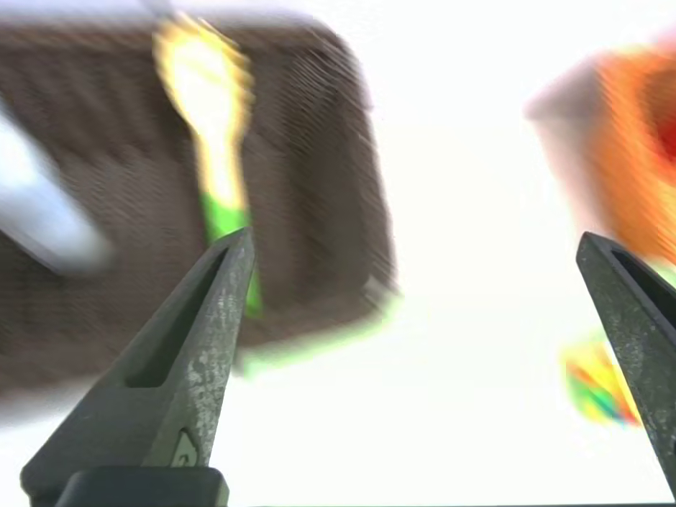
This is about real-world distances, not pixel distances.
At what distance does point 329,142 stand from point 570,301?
241mm

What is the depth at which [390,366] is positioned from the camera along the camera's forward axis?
0.340 m

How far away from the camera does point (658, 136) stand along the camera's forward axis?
0.379 metres

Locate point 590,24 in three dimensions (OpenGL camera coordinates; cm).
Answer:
(19.8, 18.0, -34.5)

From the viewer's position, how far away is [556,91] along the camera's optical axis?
1.409 ft

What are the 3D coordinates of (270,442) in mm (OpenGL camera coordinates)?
(-45, -126, -313)

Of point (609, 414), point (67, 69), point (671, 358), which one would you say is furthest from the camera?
point (609, 414)

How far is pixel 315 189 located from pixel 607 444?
0.299m

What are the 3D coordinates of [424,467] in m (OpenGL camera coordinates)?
(0.061, -0.150, -0.320)

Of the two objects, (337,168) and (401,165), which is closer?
(337,168)

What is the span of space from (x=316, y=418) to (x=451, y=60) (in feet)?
0.962

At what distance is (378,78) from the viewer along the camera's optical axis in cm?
37.8

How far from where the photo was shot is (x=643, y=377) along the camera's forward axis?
0.289 ft

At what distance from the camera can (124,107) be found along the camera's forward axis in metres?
0.328

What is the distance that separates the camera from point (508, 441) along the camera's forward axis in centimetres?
33.2

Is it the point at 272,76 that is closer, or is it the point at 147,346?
the point at 147,346

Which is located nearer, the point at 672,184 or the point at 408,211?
the point at 408,211

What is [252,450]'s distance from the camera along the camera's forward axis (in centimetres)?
31.1

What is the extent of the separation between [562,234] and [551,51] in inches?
6.11

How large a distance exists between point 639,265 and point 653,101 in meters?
0.372

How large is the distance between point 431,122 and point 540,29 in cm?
11.5

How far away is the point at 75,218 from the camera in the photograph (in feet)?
0.970

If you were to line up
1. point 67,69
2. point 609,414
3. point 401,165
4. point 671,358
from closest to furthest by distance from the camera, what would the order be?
point 671,358
point 67,69
point 609,414
point 401,165
